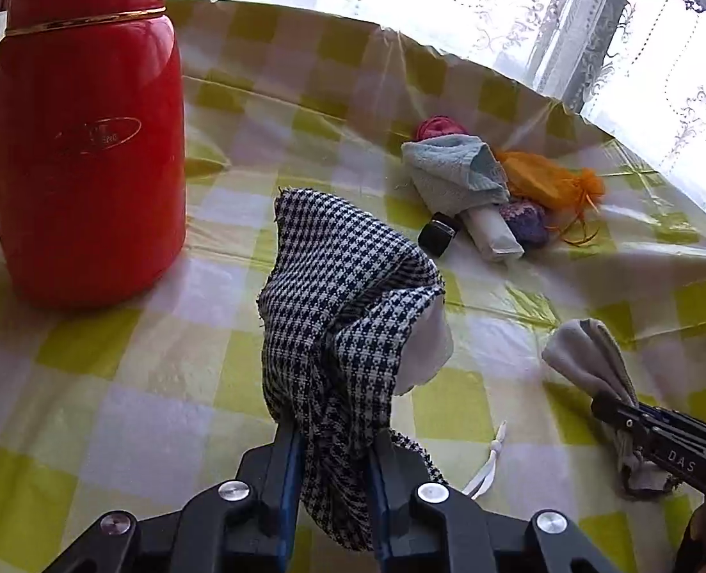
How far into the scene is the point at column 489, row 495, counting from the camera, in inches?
roughly 7.5 inches
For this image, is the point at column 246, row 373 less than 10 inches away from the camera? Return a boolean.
true
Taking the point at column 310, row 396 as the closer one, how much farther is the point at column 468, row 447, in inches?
roughly 4.3 inches
